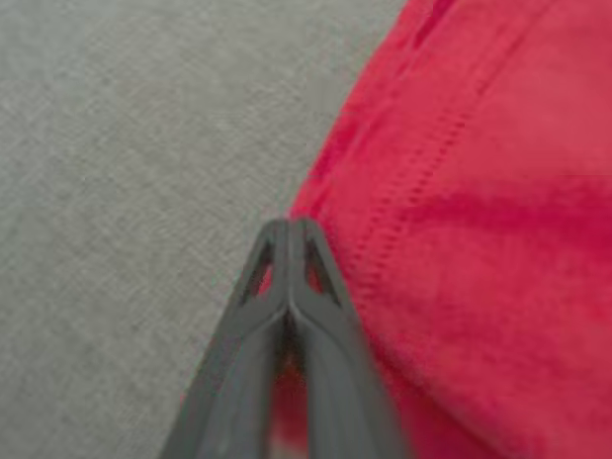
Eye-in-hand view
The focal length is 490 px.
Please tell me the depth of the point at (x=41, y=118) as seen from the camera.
16 cm
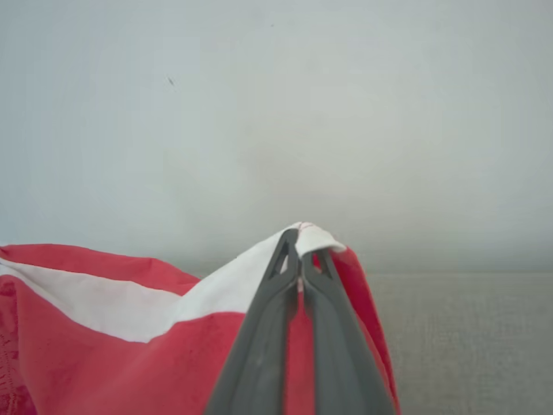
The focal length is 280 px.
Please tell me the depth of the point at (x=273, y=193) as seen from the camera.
47 cm
